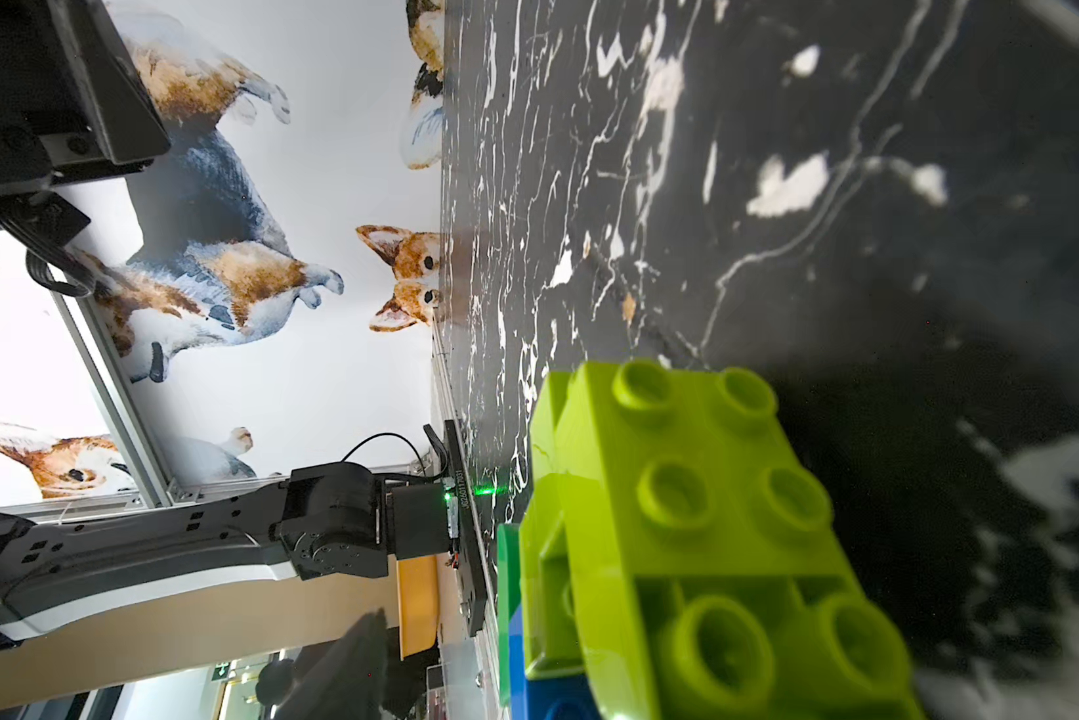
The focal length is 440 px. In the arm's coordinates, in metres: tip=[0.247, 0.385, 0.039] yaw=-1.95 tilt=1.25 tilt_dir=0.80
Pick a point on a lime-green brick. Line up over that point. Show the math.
Lime-green brick: pixel (738, 650)
Where the gripper would land: (668, 606)
Error right in the image ≈ 0.052 m
Error up in the image ≈ 0.031 m (measured in the arm's xy plane; from this camera angle, the point appears below the landing spot)
Image right, in the arm's axes = (cos(yaw), sin(yaw)) = (cos(-1.95), sin(-1.95)) = (-0.370, -0.929)
Image up, in the arm's axes = (-sin(yaw), cos(yaw)) = (0.929, -0.370)
Move = error right × image right + error up × image up = 0.052 × (-0.370, -0.929) + 0.031 × (0.929, -0.370) = (0.010, -0.060) m
New position = tip + move = (0.247, 0.385) + (0.010, -0.060) = (0.257, 0.325) m
Length of the move = √(0.010² + (-0.060)²) = 0.061 m
Lined up already (within 0.02 m)? 0.061 ≥ 0.02, so no
